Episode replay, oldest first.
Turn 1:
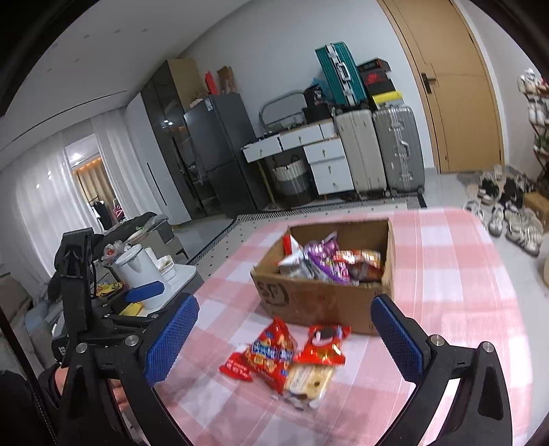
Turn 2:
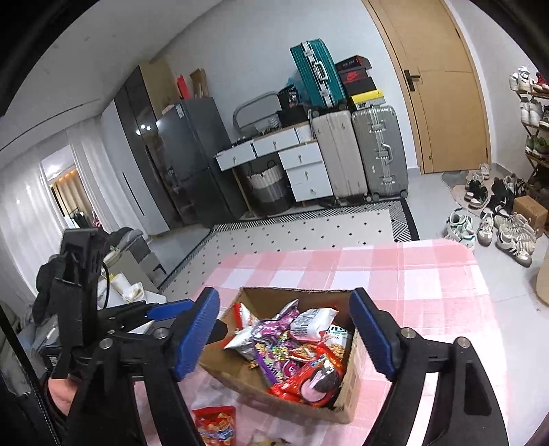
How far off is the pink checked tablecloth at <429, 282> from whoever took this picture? about 12.6 inches
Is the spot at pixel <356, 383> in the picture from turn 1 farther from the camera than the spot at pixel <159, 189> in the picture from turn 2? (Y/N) N
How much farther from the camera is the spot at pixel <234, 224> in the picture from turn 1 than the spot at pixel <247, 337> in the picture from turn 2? 84.8 inches
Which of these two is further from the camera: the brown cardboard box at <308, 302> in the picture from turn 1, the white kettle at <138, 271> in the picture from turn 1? the white kettle
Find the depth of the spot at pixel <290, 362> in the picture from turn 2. about 8.6 inches
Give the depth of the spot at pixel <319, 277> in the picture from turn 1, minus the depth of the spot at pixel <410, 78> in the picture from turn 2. -39.4 inches
